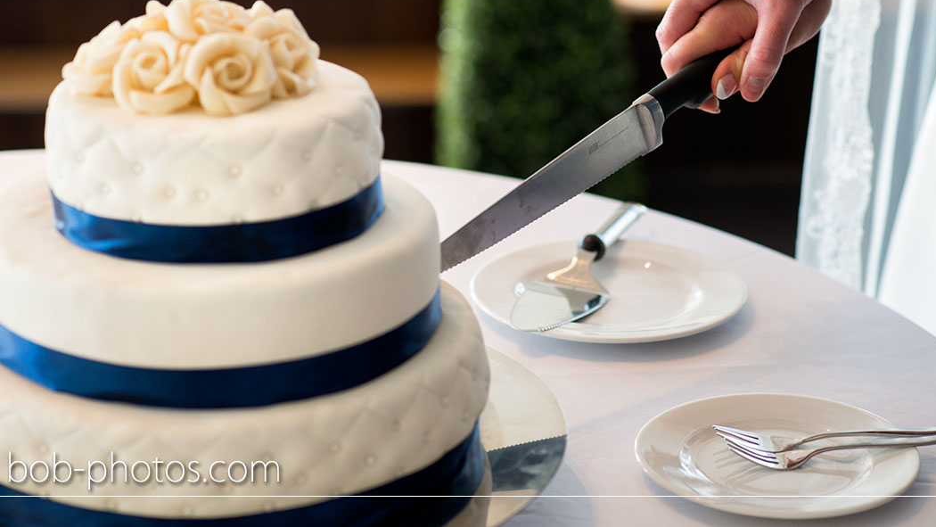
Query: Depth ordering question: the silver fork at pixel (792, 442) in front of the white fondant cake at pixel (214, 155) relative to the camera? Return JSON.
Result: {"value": false}
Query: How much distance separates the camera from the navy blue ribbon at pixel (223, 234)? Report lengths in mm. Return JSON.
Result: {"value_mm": 872}
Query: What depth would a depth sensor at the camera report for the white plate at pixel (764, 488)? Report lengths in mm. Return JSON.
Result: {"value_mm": 991}
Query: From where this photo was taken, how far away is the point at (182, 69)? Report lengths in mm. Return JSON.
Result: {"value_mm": 884}
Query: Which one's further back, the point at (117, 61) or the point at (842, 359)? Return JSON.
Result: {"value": "point at (842, 359)"}
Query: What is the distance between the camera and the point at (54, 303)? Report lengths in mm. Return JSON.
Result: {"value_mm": 873}
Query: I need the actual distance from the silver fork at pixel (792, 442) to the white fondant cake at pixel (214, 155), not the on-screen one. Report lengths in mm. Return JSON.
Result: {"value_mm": 407}
